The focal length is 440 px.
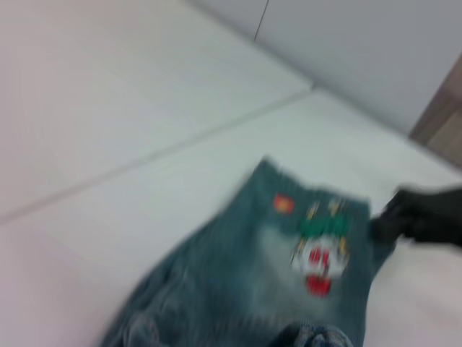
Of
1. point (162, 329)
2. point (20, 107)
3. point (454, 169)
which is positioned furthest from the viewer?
point (454, 169)

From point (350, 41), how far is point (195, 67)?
0.326 meters

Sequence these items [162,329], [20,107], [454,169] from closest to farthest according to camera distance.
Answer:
[162,329] < [20,107] < [454,169]

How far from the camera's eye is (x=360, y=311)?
0.407 meters

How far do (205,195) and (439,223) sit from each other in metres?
0.241

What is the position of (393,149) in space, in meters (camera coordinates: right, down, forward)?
(0.278, -0.044, 0.737)

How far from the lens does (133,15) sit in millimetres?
833

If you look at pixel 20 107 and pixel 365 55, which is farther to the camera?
pixel 365 55

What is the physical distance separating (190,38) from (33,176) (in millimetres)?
482

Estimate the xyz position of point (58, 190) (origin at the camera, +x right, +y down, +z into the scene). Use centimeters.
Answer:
(-16.6, 1.4, 43.9)

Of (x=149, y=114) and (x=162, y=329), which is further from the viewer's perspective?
(x=149, y=114)

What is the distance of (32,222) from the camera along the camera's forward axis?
40.1 cm

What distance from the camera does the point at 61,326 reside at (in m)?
0.336

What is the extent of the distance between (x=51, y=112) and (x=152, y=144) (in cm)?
12.4

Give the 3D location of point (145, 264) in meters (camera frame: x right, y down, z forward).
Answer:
(-0.074, 0.081, 0.403)

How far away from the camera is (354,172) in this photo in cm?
64.6

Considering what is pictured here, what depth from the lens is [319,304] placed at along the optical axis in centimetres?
41.0

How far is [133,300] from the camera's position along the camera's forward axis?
1.186ft

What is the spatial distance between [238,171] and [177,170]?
0.083 metres

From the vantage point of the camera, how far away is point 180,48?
783mm

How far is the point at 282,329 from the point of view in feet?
1.221

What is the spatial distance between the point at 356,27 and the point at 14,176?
676 millimetres

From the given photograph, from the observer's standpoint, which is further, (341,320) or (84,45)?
(84,45)
